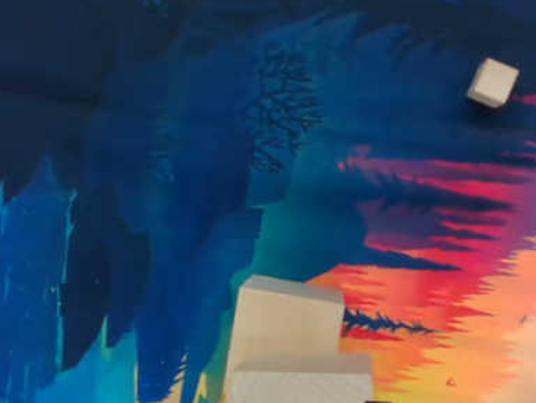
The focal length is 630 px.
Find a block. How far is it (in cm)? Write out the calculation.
Pixel: (497, 75)
Endpoints: (475, 76), (510, 91)
Size in the image = √((510 − 475)² + (91 − 76)²) = 38 px
True size ≈ 2.2 cm
Distance from the camera = focal length × true size ÷ size in the image = 630 × 2.2 ÷ 38 = 36.5 cm
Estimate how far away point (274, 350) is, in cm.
34.6
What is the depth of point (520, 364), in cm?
40.4
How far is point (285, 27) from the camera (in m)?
0.388
